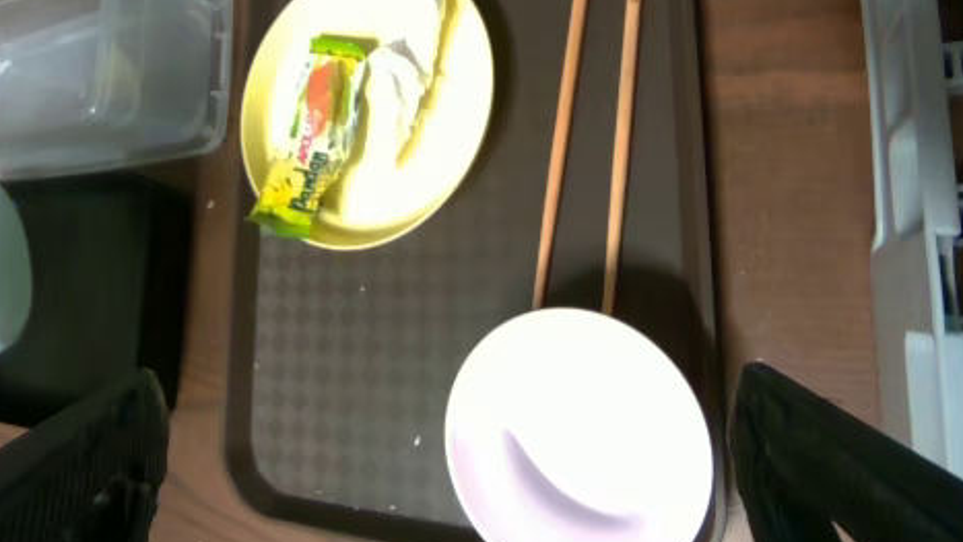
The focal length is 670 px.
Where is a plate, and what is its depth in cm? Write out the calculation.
Location: (576, 427)
Opposite edges: (446, 430), (706, 430)
Span in the image = 706 − 446 = 260 px
Actual span ≈ 11.7 cm
Depth = focal length × actual span / span in the image = 670 × 11.7 / 260 = 30.1 cm
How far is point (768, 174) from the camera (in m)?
0.317
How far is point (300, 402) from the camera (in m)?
0.418
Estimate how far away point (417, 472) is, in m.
0.372
